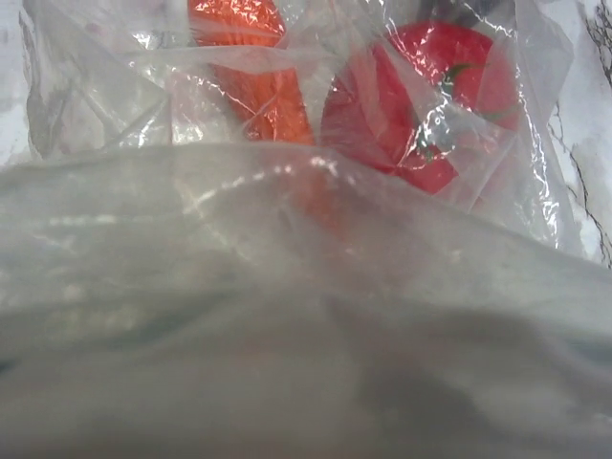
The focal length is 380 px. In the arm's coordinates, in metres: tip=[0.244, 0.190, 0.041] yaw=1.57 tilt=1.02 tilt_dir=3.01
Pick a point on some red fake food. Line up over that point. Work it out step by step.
Red fake food: pixel (370, 123)
Going straight down, the gripper lands at: (283, 281)
Offset right in the image ~ 0.035 m
Offset up in the image ~ 0.068 m
Image right, in the arm's axes = (cos(yaw), sin(yaw)) = (cos(1.57), sin(1.57)) = (0.001, 1.000)
Image up, in the arm's axes = (-sin(yaw), cos(yaw)) = (-1.000, 0.001)
Move = offset right * image right + offset up * image up = 0.035 * (0.001, 1.000) + 0.068 * (-1.000, 0.001) = (-0.068, 0.035) m
Target = tip + move = (0.244, 0.190) + (-0.068, 0.035) = (0.176, 0.225) m
Distance to move = sqrt((-0.068)**2 + 0.035**2) = 0.076 m
Lined up before the move (within 0.02 m)? 0.076 >= 0.02, so no
